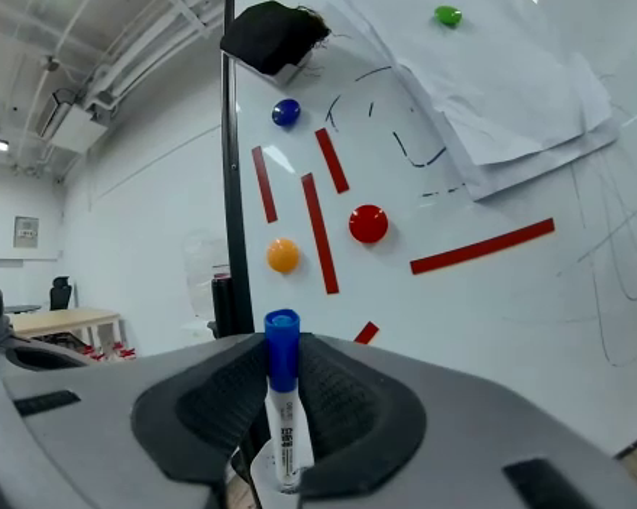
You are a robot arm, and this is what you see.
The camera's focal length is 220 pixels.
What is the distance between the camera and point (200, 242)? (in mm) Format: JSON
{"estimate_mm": 1064}
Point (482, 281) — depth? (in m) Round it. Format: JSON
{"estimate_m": 0.15}
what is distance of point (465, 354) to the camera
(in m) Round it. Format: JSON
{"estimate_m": 0.16}
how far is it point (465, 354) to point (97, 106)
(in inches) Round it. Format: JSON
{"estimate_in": 131}
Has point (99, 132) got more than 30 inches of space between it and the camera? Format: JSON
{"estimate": true}
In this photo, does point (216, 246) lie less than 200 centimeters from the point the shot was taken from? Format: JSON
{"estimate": true}
